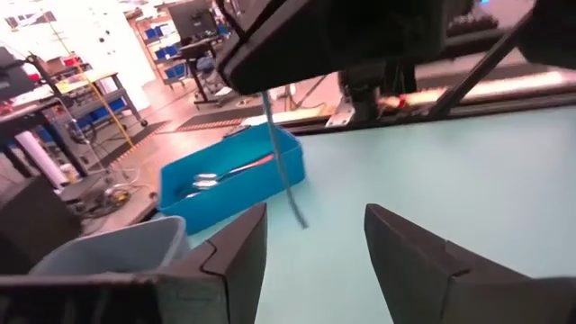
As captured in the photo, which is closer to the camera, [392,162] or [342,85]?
[392,162]

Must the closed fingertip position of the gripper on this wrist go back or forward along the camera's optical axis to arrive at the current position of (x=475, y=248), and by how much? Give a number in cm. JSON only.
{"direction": "forward", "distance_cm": 19.9}

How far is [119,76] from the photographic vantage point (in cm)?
466.1

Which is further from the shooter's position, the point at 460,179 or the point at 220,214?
the point at 220,214

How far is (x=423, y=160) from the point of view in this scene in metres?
0.463

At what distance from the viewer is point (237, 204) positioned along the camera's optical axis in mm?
488

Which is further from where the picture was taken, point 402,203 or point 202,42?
point 202,42

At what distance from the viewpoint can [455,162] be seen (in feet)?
1.436

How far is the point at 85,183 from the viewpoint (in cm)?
313.5

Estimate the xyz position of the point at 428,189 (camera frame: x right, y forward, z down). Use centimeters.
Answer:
(19.4, 40.7, 3.5)

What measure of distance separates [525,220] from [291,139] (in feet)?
1.176

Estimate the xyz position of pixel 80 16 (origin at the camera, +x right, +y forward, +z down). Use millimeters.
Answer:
(-3281, 4505, -2312)

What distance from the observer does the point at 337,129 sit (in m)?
0.638

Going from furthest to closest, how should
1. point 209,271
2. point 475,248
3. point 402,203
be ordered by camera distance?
point 402,203 > point 475,248 > point 209,271

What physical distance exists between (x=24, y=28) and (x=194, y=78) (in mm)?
2253

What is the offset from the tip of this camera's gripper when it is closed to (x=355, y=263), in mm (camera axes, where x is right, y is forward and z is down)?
(66, 229, 96)

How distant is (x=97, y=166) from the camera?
132.98 inches

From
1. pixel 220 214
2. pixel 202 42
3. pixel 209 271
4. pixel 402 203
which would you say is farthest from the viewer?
pixel 202 42

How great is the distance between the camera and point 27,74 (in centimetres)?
275.8

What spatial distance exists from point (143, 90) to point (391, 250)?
242.02 inches

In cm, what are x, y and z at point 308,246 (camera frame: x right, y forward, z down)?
(2.3, 38.5, 10.8)

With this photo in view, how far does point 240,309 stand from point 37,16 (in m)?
5.732

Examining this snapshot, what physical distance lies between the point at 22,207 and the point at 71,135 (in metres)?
1.513

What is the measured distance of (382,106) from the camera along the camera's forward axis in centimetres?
62.2

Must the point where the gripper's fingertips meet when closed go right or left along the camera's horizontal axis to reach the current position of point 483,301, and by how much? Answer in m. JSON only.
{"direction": "right", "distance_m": 0.024}

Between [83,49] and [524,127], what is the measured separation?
5724 mm

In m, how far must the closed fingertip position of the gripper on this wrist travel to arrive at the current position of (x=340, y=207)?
0.331
